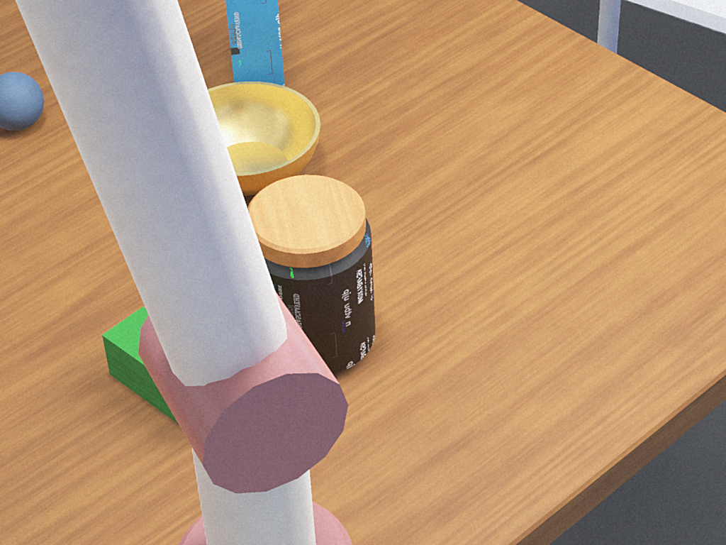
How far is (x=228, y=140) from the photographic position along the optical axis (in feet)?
4.044

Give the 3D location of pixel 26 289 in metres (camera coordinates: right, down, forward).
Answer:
(-0.223, 0.011, 1.134)

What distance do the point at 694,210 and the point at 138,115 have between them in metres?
0.595

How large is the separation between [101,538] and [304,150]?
1.055 ft

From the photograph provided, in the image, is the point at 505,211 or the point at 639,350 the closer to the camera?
the point at 639,350

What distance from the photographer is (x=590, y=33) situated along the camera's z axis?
99.07 inches

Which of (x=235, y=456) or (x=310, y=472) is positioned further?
(x=310, y=472)

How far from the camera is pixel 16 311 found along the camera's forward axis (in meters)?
1.119

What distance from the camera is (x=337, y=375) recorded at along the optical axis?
3.498ft

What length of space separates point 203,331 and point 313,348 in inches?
2.94

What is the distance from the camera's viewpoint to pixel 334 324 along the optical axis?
1.031 m

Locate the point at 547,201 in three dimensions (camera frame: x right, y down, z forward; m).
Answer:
(0.128, -0.049, 1.181)

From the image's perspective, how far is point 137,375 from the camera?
1046 millimetres

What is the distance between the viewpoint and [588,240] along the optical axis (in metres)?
1.150

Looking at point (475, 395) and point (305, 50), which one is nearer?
point (475, 395)

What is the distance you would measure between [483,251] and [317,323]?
0.167 metres

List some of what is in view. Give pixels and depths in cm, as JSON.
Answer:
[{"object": "jar", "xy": [320, 262], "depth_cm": 99.9}, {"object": "bowl", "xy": [265, 131], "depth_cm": 123.4}]

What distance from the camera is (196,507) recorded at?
0.993 m
